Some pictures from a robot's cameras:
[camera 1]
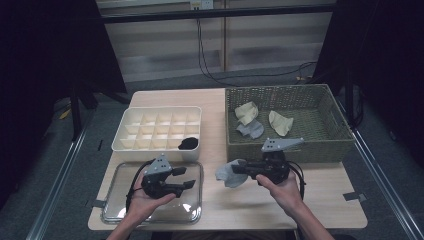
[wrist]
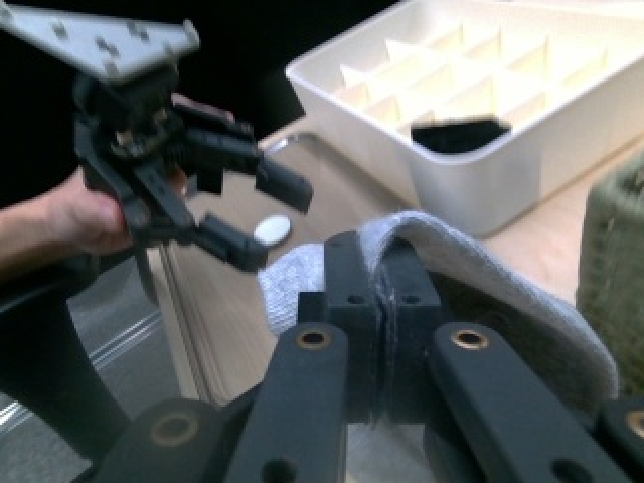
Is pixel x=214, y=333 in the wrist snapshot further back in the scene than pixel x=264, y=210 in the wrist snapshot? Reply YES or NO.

NO

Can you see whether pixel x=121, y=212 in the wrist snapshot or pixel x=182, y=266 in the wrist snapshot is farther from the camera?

Comparing pixel x=121, y=212 in the wrist snapshot with pixel x=182, y=266 in the wrist snapshot, the object at greater depth is pixel x=182, y=266 in the wrist snapshot.

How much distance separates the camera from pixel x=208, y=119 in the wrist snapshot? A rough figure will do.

Seen from the camera, pixel x=208, y=119 in the wrist snapshot lies at a depth of 28 centimeters.

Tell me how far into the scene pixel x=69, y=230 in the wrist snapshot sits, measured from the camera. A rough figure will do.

In camera coordinates, pixel x=69, y=230 in the wrist snapshot has a depth of 31 centimeters.

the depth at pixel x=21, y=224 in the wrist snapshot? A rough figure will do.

The estimated depth of pixel x=21, y=224 in the wrist snapshot from the camera is 34 centimeters.

